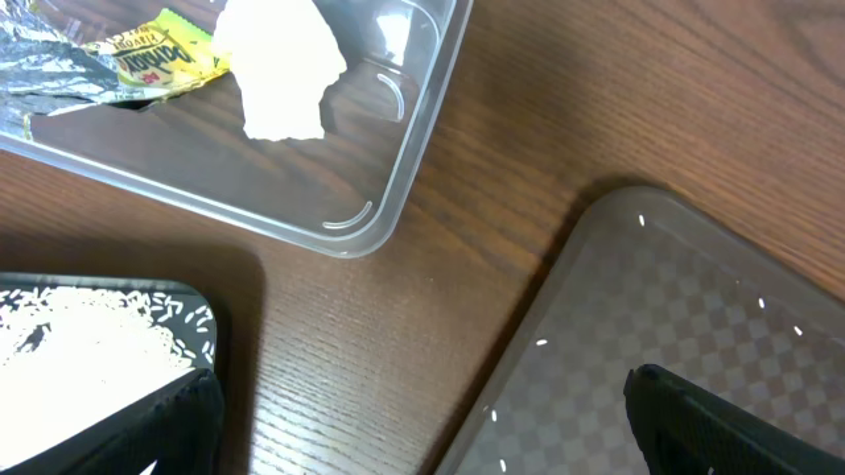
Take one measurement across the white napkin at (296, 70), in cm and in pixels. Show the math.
Physical size ~ 6.3 cm
Edges: (231, 70), (343, 70)
Size in pixels = 343 - 231 = 112 px
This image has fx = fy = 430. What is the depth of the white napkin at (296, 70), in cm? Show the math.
Depth = focal length * physical size / size in pixels = 430 * 6.3 / 112 = 24.2 cm
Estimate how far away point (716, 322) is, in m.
0.270
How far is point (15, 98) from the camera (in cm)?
19.3
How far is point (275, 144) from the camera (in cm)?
25.6
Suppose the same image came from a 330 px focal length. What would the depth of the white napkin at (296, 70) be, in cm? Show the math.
Depth = focal length * physical size / size in pixels = 330 * 6.3 / 112 = 18.6 cm
